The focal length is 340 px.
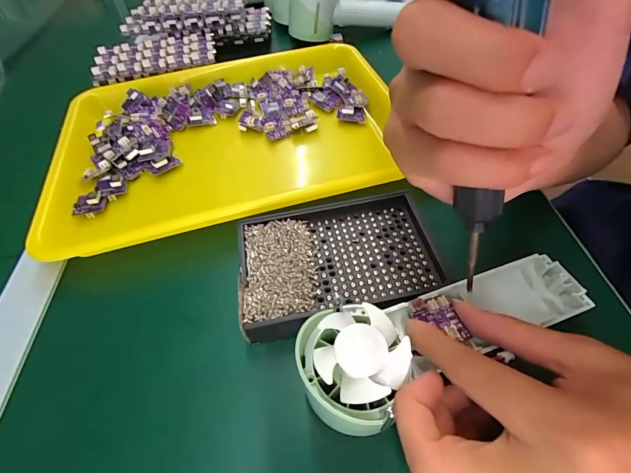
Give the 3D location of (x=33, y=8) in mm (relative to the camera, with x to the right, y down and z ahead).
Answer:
(-750, -608, 906)

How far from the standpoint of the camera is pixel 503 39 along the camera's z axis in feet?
0.327

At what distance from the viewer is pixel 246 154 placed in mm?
353

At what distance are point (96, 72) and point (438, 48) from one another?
0.435 metres

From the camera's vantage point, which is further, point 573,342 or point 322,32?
point 322,32

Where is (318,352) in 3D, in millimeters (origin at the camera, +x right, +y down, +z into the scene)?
(2, 61, 180)

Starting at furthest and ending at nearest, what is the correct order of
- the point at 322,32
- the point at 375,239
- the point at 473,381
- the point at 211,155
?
the point at 322,32 → the point at 211,155 → the point at 375,239 → the point at 473,381

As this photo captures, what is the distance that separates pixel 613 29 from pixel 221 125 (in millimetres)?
329

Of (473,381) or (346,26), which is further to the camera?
(346,26)

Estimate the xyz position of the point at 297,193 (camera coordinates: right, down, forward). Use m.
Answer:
(-0.014, -0.034, 0.273)

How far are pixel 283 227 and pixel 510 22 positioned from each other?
7.21 inches

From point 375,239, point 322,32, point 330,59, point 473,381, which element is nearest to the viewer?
point 473,381

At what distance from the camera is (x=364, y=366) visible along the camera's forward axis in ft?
0.546

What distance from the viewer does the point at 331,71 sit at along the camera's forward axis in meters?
0.431

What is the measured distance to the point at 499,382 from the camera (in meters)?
0.140

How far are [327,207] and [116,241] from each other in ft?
0.532

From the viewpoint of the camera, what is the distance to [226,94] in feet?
1.303

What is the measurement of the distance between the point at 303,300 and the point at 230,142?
0.700ft

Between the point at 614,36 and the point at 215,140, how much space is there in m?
0.321

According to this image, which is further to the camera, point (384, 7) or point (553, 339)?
point (384, 7)

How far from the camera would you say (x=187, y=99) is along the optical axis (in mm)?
389

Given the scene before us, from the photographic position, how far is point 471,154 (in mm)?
124

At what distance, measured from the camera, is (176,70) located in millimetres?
408
